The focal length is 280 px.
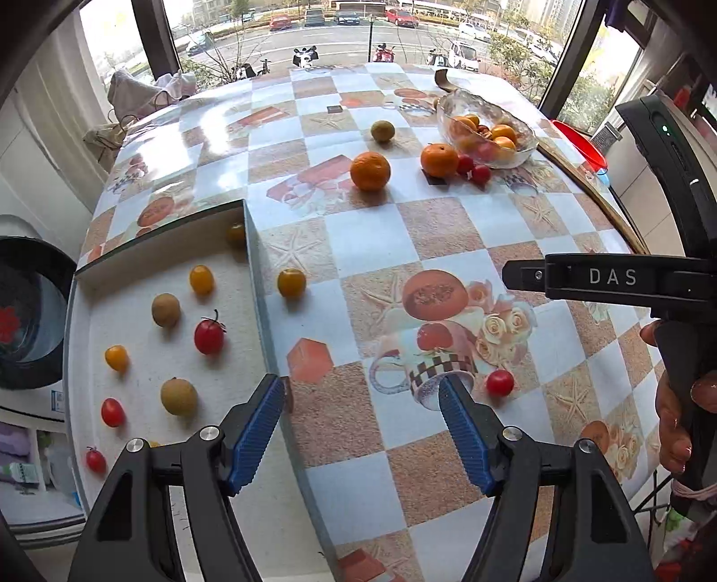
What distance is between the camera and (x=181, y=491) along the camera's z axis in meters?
0.13

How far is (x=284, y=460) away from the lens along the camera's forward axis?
153 mm

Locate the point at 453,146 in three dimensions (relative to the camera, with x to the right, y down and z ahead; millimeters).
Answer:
(101, -174, 254)

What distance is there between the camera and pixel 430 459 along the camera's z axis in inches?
6.31

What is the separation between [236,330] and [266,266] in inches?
2.21

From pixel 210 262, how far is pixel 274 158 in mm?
138

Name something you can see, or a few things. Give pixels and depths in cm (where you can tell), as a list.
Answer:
- windows (341,27)
- tabletop (215,130): 28.6 cm

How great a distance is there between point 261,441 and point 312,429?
89 millimetres

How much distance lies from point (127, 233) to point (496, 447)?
1.182ft

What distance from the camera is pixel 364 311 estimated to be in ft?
0.65

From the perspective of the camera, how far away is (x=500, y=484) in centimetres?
5.7

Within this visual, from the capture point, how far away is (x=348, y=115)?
0.966 feet

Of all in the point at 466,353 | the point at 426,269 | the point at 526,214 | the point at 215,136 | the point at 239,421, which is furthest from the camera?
the point at 215,136

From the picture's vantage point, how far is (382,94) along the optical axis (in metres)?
0.33

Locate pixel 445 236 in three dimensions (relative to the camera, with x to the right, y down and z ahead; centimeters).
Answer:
(7.3, -6.0, 22.6)

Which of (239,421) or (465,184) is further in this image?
(465,184)

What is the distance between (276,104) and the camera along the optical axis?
0.31 meters

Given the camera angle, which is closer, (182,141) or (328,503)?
(328,503)
